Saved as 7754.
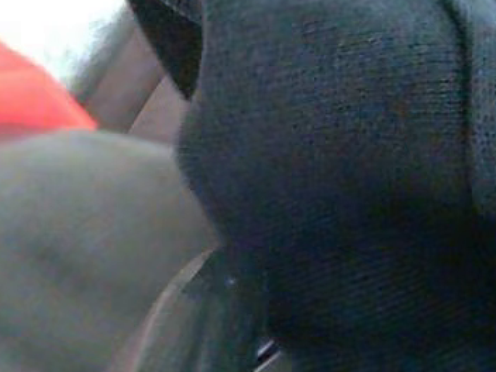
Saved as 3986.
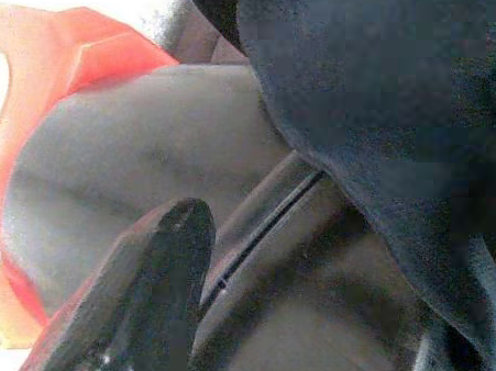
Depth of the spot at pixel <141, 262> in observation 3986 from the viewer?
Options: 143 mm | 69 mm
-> 69 mm
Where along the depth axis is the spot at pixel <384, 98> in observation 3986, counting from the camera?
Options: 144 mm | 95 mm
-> 95 mm
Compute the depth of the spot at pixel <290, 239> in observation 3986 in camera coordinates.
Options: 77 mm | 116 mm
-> 116 mm
